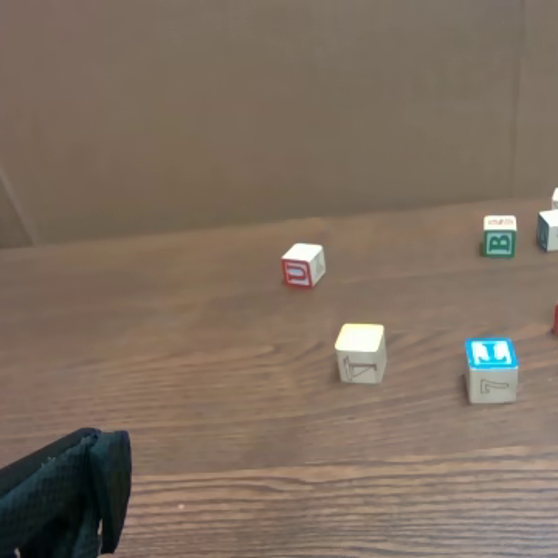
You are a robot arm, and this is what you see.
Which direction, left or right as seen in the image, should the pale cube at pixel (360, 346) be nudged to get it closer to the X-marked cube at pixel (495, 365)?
right

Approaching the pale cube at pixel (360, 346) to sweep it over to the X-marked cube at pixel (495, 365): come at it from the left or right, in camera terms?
left

